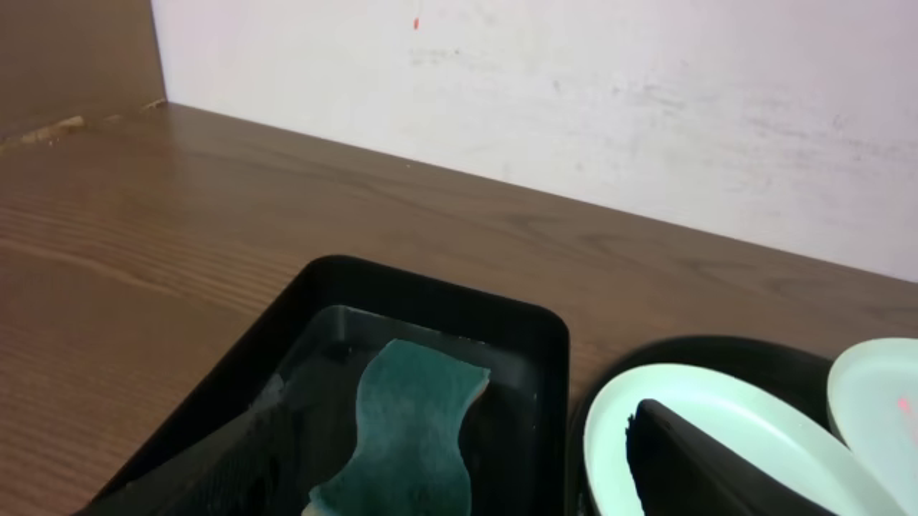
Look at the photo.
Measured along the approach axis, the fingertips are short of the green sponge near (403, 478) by 79 mm.
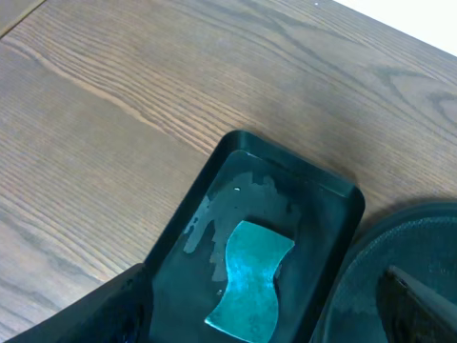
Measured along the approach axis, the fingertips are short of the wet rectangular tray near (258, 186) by 276 mm.
